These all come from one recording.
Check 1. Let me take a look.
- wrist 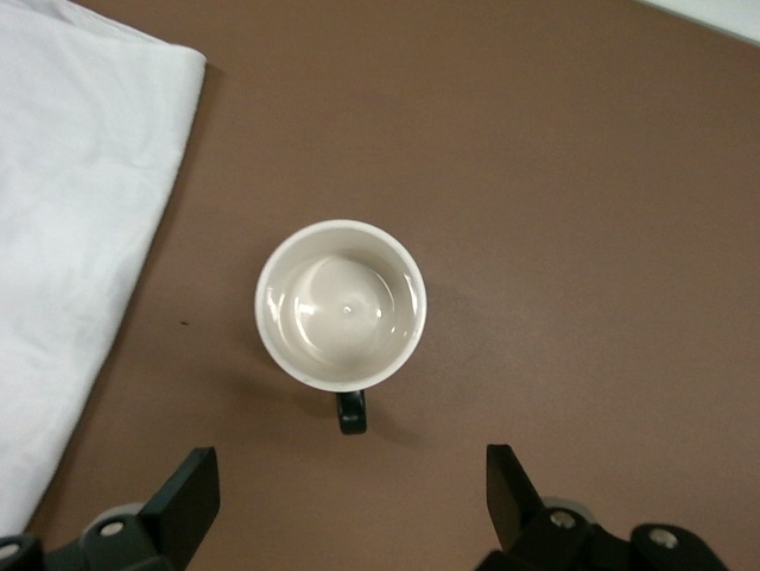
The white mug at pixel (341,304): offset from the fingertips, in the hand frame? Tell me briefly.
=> Estimate: 18 mm to the left, 28 mm up and 174 mm forward.
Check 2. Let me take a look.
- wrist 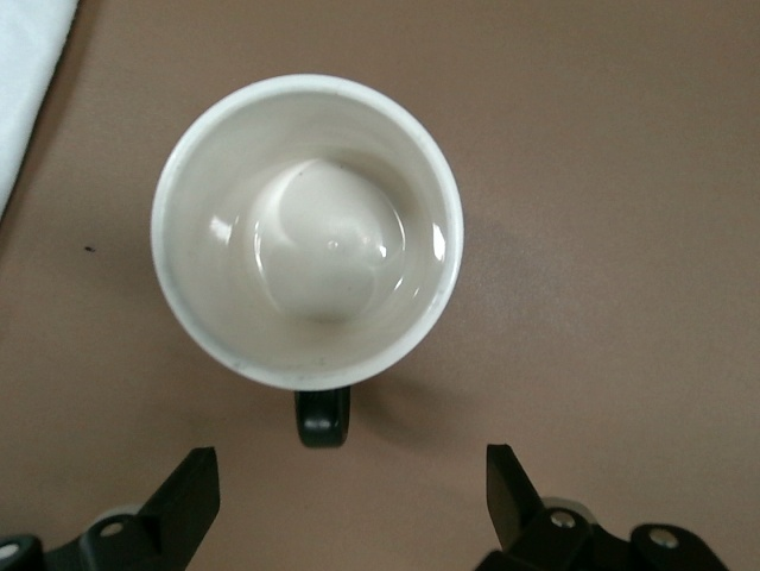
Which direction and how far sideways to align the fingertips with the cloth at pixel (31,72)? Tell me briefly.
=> Estimate: 150 mm to the left.
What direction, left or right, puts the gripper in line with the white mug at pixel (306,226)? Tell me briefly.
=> left
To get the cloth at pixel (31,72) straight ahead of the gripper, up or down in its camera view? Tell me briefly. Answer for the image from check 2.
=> Camera frame says up.
